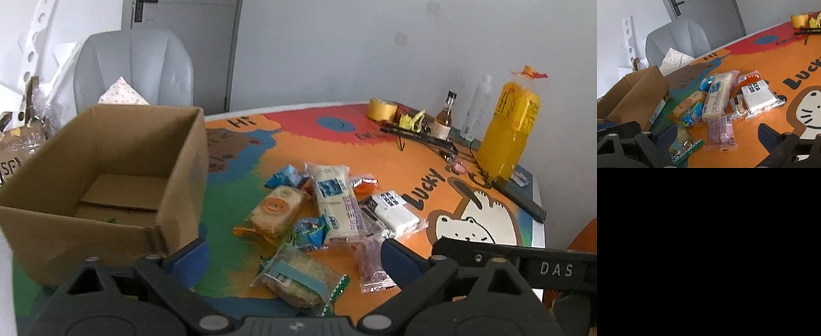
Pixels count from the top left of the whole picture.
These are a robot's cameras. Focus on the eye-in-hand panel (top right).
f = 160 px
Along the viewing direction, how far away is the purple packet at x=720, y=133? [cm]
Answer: 23.2 cm
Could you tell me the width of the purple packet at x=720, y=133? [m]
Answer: 0.042 m
